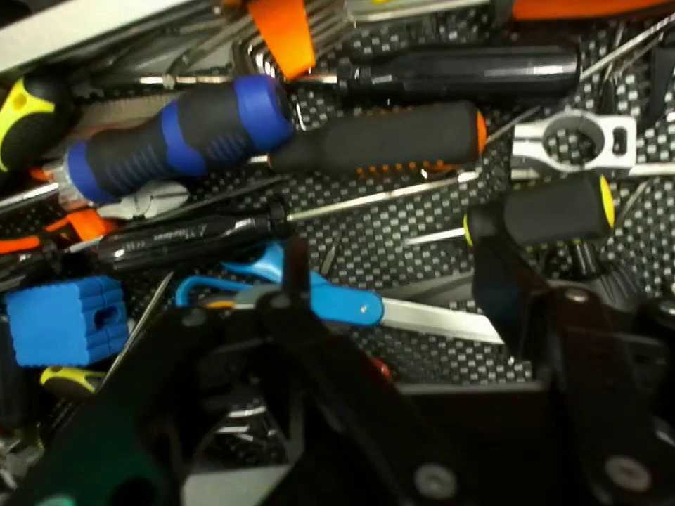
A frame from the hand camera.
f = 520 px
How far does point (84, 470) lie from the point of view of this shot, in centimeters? 7.3 centimeters
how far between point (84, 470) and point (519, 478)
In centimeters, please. 6.3 centimeters
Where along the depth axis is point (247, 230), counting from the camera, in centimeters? 29.6 centimeters
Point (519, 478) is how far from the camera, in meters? 0.075 meters
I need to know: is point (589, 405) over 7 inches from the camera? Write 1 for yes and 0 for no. 0
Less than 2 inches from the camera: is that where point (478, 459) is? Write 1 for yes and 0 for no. 0
